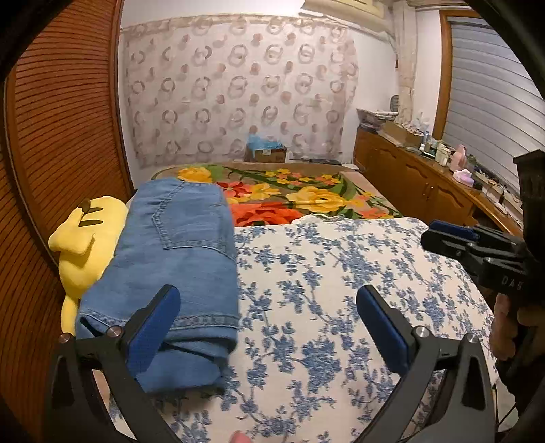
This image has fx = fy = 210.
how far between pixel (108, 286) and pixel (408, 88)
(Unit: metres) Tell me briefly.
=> The segment joining pixel (108, 286) and pixel (408, 88) has a length of 2.304 metres.
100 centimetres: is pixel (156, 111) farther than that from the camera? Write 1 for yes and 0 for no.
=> 1
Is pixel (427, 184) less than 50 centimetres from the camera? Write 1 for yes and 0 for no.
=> 0
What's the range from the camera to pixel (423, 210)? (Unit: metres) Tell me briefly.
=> Pixel (423, 210) is at a depth of 1.187 metres.
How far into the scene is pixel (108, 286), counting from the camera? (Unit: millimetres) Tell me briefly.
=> The z-distance from the camera to pixel (108, 286) is 160 millimetres.
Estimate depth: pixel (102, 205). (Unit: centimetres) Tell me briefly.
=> The estimated depth of pixel (102, 205) from the camera is 52.9 centimetres.
